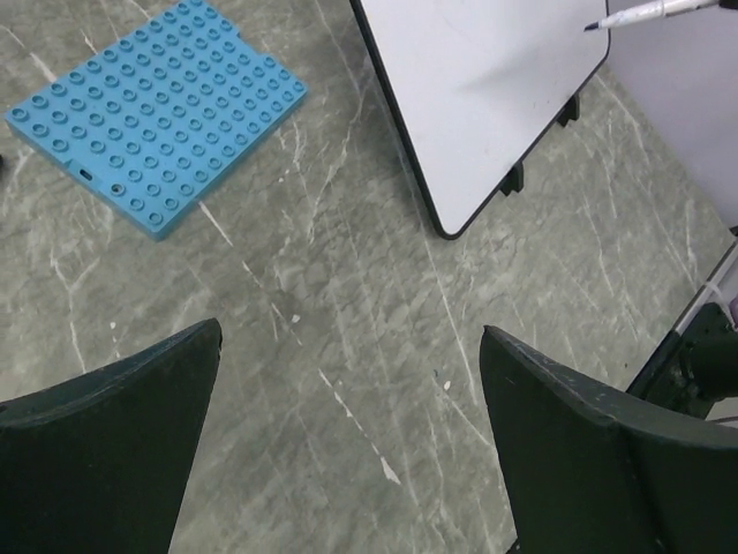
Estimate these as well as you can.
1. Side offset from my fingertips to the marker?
I'd say 138 mm to the right.
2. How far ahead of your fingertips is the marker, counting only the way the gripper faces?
That'd be 175 mm.
